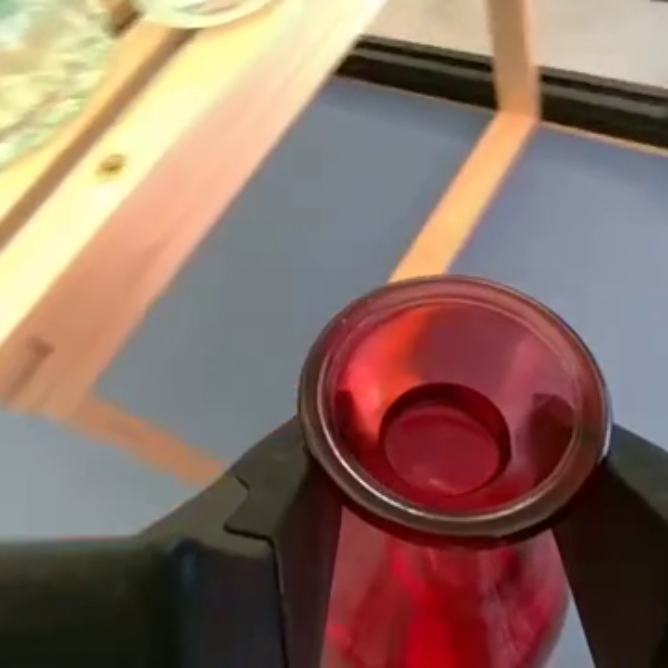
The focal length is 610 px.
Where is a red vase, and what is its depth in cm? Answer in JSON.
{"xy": [453, 405], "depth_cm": 10.7}
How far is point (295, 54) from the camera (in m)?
0.163
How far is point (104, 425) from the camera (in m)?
0.168
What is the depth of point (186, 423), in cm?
30.3
